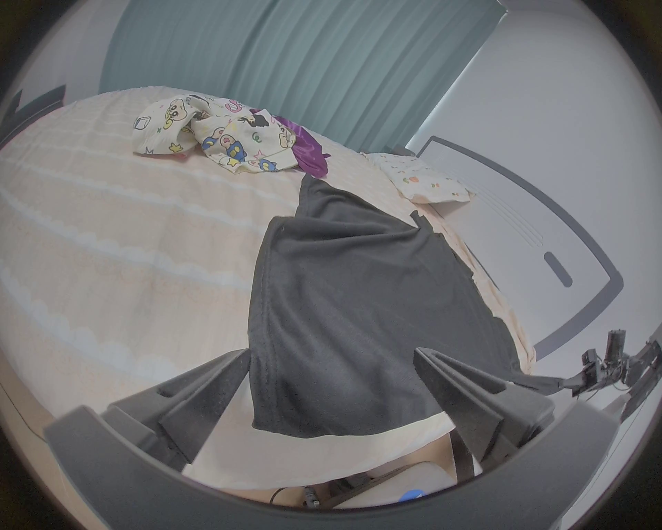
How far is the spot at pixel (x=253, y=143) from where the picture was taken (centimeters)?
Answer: 27.6 cm
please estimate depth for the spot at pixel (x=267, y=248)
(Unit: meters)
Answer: 0.164 m
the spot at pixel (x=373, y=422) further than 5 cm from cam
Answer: yes
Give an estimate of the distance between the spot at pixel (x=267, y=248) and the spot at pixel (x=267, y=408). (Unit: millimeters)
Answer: 130 mm
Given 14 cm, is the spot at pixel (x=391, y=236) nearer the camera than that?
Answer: no
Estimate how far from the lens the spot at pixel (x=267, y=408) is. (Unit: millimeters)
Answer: 87 mm
